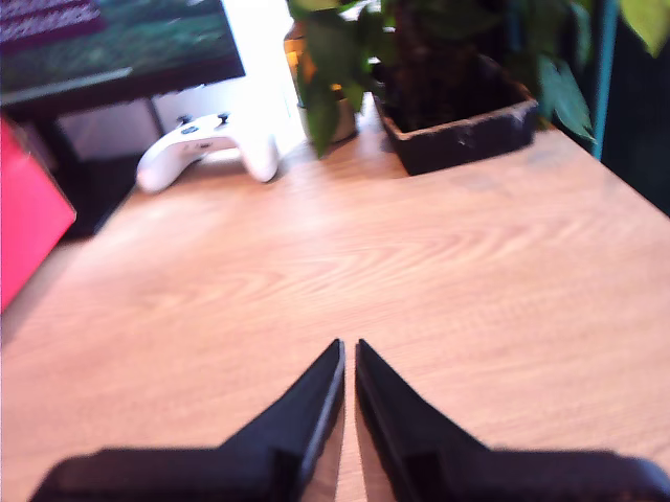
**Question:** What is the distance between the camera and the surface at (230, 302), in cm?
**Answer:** 34.2 centimeters.

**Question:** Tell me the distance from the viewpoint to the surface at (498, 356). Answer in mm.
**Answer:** 260 millimeters.

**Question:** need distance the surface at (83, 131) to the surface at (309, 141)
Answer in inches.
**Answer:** 11.4 inches.

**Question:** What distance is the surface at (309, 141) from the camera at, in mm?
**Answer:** 541 millimeters.

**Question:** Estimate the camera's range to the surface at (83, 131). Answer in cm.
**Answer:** 59.5 centimeters.

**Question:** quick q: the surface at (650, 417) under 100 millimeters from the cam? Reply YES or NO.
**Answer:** NO.

